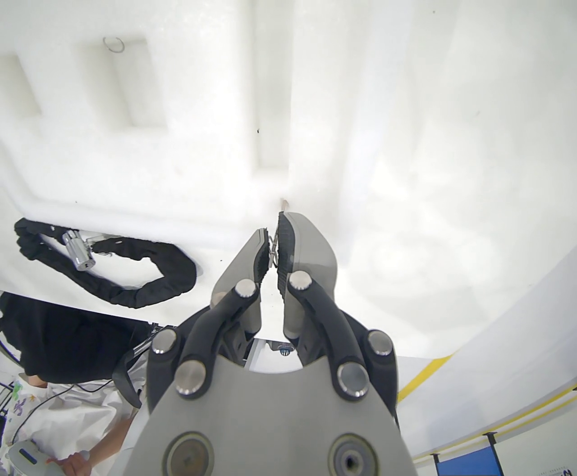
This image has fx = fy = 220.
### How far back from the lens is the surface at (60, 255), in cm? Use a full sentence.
The surface at (60, 255) has a depth from the camera of 28.4 centimetres.

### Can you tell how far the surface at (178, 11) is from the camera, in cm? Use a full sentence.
The camera sees the surface at (178, 11) at a depth of 10.0 centimetres.

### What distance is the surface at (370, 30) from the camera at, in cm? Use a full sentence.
The surface at (370, 30) sits 10.6 centimetres from the camera.

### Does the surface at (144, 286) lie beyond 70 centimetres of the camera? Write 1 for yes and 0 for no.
0

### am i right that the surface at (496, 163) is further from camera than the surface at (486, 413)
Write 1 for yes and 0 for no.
0

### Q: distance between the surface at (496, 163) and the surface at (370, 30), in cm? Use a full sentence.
Measured in 3D, the distance from the surface at (496, 163) to the surface at (370, 30) is 13.7 centimetres.

